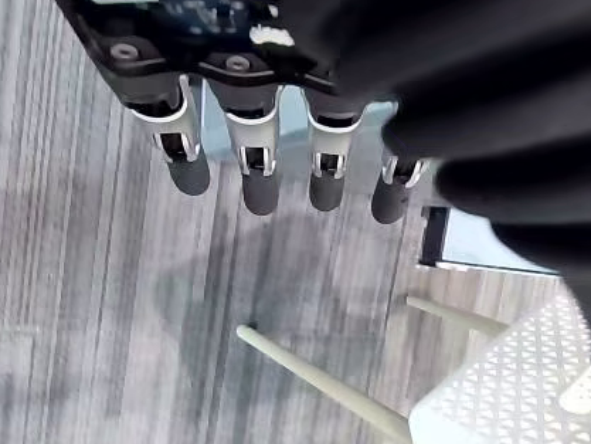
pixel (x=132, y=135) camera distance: 23.4 inches
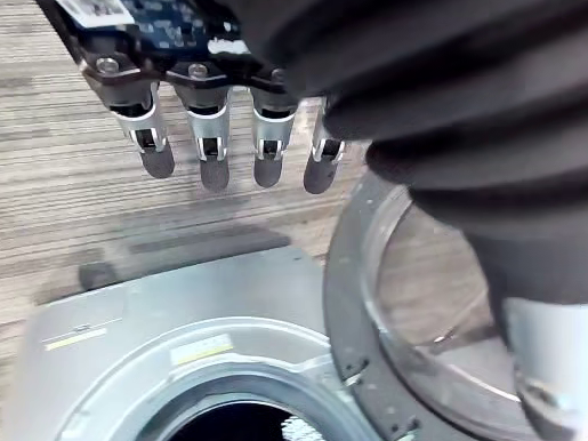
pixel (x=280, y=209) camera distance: 29.2 inches
